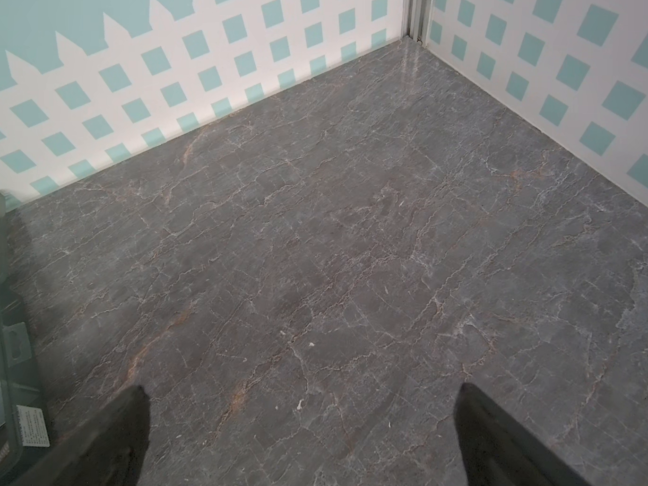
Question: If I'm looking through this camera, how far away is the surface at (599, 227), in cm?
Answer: Approximately 32.6cm.

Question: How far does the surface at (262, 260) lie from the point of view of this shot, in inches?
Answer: Approximately 13.6in.

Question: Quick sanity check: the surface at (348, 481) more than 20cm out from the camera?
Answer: Yep.

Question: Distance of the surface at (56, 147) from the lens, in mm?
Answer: Approximately 437mm.

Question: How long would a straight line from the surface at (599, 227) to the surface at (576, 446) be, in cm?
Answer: Approximately 19.1cm.

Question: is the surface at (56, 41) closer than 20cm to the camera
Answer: Nope.

